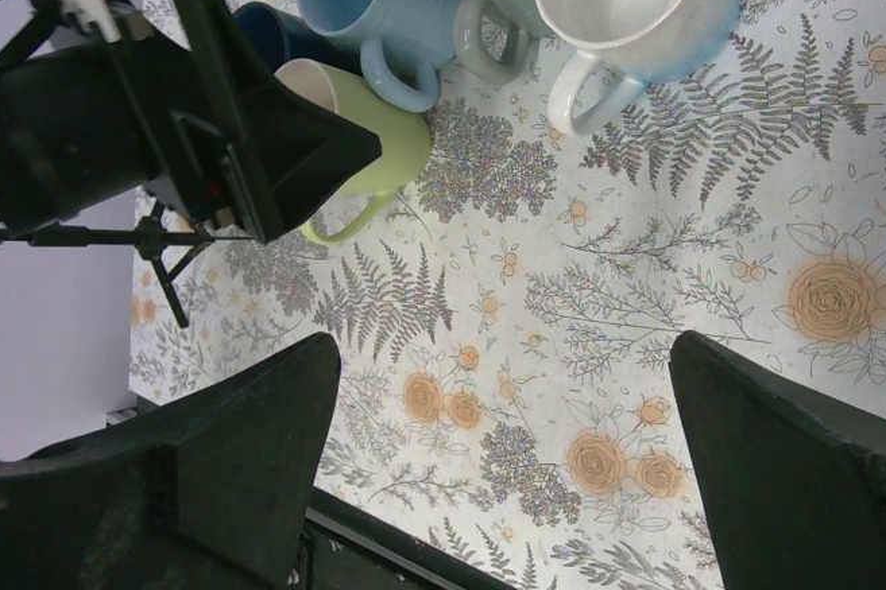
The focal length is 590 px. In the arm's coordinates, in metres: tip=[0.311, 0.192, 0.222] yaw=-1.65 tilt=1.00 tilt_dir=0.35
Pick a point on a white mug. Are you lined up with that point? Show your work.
White mug: pixel (670, 27)
Spot straight below the gripper: (717, 302)
Error right in the picture ≈ 0.000 m
Error up in the picture ≈ 0.128 m
Picture right, in the arm's axes = (cos(yaw), sin(yaw)) = (cos(-1.65), sin(-1.65)) = (-0.079, -0.997)
Picture up, in the arm's axes = (-sin(yaw), cos(yaw)) = (0.997, -0.079)
Move = error right × picture right + error up × picture up = 0.000 × (-0.079, -0.997) + 0.128 × (0.997, -0.079) = (0.128, -0.010) m
Target = tip + move = (0.311, 0.192) + (0.128, -0.010) = (0.439, 0.182) m
Length of the move = √(0.128² + (-0.010)²) = 0.128 m
Lined up (within 0.02 m)? 0.128 ≥ 0.02, so no
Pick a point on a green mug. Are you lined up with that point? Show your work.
Green mug: pixel (332, 88)
Spot straight below the gripper: (717, 302)
Error right in the picture ≈ -0.197 m
Error up in the picture ≈ 0.129 m
Picture right, in the arm's axes = (cos(yaw), sin(yaw)) = (cos(-1.65), sin(-1.65)) = (-0.079, -0.997)
Picture up, in the arm's axes = (-sin(yaw), cos(yaw)) = (0.997, -0.079)
Move = error right × picture right + error up × picture up = -0.197 × (-0.079, -0.997) + 0.129 × (0.997, -0.079) = (0.144, 0.186) m
Target = tip + move = (0.311, 0.192) + (0.144, 0.186) = (0.455, 0.378) m
Length of the move = √(0.144² + 0.186²) = 0.235 m
Lined up (within 0.02 m)? 0.235 ≥ 0.02, so no
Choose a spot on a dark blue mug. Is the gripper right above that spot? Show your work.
Dark blue mug: pixel (281, 37)
Spot straight below the gripper: (717, 302)
Error right in the picture ≈ -0.298 m
Error up in the picture ≈ 0.195 m
Picture right, in the arm's axes = (cos(yaw), sin(yaw)) = (cos(-1.65), sin(-1.65)) = (-0.079, -0.997)
Picture up, in the arm's axes = (-sin(yaw), cos(yaw)) = (0.997, -0.079)
Move = error right × picture right + error up × picture up = -0.298 × (-0.079, -0.997) + 0.195 × (0.997, -0.079) = (0.218, 0.282) m
Target = tip + move = (0.311, 0.192) + (0.218, 0.282) = (0.529, 0.474) m
Length of the move = √(0.218² + 0.282²) = 0.356 m
Lined up (within 0.02 m)? 0.356 ≥ 0.02, so no
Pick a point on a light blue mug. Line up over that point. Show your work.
Light blue mug: pixel (376, 4)
Spot straight below the gripper: (717, 302)
Error right in the picture ≈ -0.177 m
Error up in the picture ≈ 0.181 m
Picture right, in the arm's axes = (cos(yaw), sin(yaw)) = (cos(-1.65), sin(-1.65)) = (-0.079, -0.997)
Picture up, in the arm's axes = (-sin(yaw), cos(yaw)) = (0.997, -0.079)
Move = error right × picture right + error up × picture up = -0.177 × (-0.079, -0.997) + 0.181 × (0.997, -0.079) = (0.194, 0.162) m
Target = tip + move = (0.311, 0.192) + (0.194, 0.162) = (0.505, 0.354) m
Length of the move = √(0.194² + 0.162²) = 0.253 m
Lined up to begin with (within 0.02 m)? 0.253 ≥ 0.02, so no
